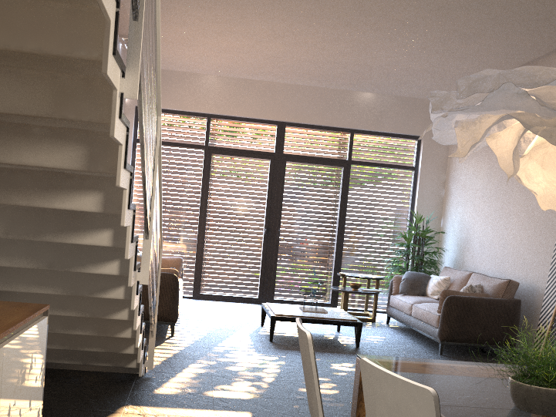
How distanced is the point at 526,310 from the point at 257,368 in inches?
144

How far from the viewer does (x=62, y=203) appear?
123 inches

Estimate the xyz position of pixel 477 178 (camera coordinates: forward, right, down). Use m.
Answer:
(9.84, 2.85, -0.42)

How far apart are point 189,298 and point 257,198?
6.30ft

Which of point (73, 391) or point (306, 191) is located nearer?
point (73, 391)

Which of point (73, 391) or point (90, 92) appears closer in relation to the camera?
point (90, 92)

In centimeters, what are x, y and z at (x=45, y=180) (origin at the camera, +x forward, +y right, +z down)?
(313, -106, -13)

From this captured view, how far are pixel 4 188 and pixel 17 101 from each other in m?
0.69

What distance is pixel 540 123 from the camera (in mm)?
2265

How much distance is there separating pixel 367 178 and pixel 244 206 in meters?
2.05

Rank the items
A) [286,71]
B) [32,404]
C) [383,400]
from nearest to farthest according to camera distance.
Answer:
[383,400]
[32,404]
[286,71]

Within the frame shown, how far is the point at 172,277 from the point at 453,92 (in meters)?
5.30

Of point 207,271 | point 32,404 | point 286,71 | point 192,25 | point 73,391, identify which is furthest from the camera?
point 207,271

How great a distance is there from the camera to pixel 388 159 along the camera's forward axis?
1117 centimetres

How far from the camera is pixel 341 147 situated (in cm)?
1108

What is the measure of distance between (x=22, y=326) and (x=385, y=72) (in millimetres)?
7403

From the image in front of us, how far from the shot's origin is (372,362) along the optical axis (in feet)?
7.01

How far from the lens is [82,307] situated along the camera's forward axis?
14.0ft

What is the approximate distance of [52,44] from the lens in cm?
228

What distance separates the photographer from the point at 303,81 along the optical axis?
10.2 m

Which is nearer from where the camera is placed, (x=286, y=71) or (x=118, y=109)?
(x=118, y=109)

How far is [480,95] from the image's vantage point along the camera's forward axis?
2.36 metres

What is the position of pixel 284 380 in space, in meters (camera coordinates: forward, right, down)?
(5.70, 0.06, 1.46)
